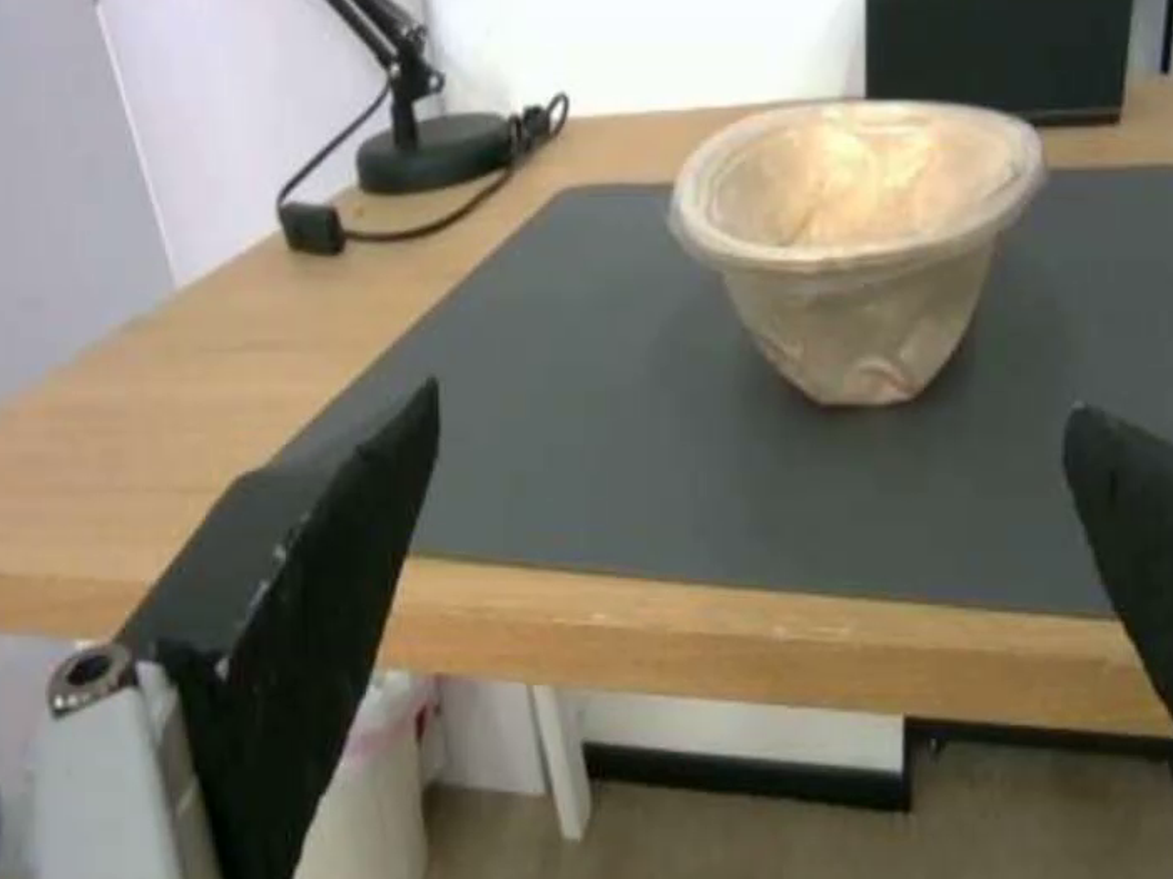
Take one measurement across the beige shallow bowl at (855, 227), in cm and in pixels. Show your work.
Actual size ≈ 13.4 cm
Edge pixels: (700, 147), (979, 291)
Apparent size = √((979 − 700)² + (291 − 147)²) = 314 px
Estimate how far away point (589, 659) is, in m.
0.277
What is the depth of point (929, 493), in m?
0.294
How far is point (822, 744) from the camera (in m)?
1.187
